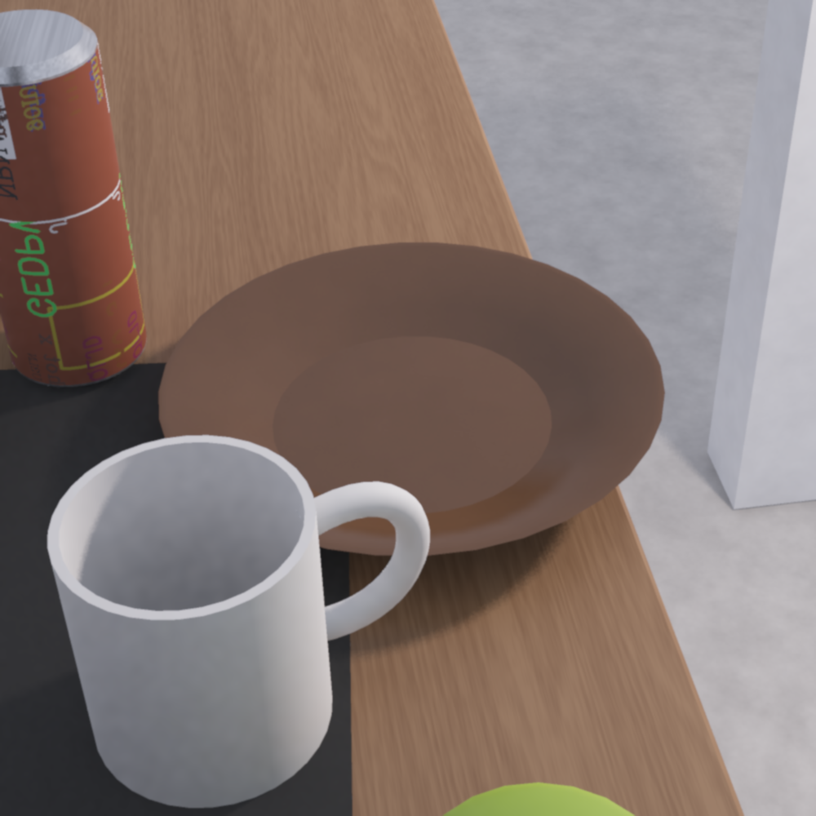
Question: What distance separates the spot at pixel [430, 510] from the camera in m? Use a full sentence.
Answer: The spot at pixel [430, 510] sits 0.505 m from the camera.

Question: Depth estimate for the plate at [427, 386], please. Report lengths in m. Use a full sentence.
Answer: The distance from the camera to the plate at [427, 386] is 0.558 m.

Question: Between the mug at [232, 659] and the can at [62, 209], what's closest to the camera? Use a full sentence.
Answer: When the mug at [232, 659] and the can at [62, 209] are compared by distance to the camera, the closer is the mug.

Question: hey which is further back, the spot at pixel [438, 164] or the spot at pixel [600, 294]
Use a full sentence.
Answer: Of the spot at pixel [438, 164] and the spot at pixel [600, 294], the one sitting further away is the spot at pixel [438, 164].

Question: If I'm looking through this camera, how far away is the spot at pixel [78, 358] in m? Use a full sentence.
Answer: The z-distance from the camera to the spot at pixel [78, 358] is 0.555 m.

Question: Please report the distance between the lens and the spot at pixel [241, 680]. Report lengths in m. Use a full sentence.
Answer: The range from the camera to the spot at pixel [241, 680] is 0.389 m.

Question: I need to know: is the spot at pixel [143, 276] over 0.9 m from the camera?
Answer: no

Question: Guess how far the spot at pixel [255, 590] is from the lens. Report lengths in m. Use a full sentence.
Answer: The estimated depth of the spot at pixel [255, 590] from the camera is 0.376 m.

